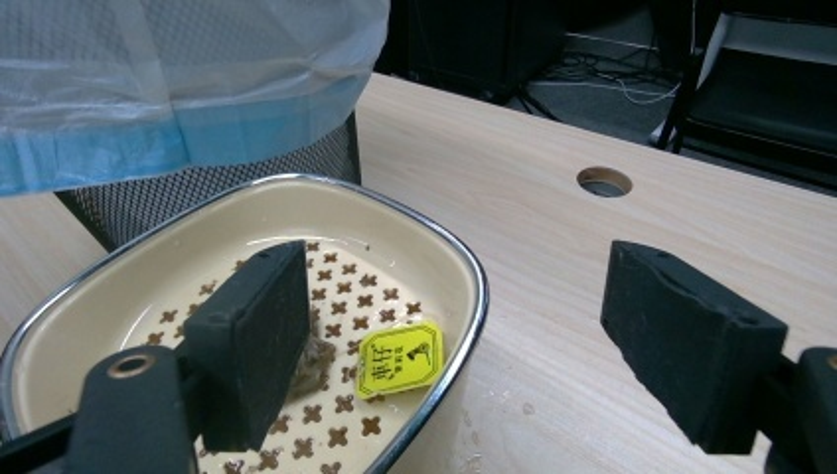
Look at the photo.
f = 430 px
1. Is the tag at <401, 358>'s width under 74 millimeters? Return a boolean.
True
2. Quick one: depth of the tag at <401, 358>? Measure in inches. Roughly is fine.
6
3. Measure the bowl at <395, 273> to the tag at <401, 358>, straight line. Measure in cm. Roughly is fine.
5
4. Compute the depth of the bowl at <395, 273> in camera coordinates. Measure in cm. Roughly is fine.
19
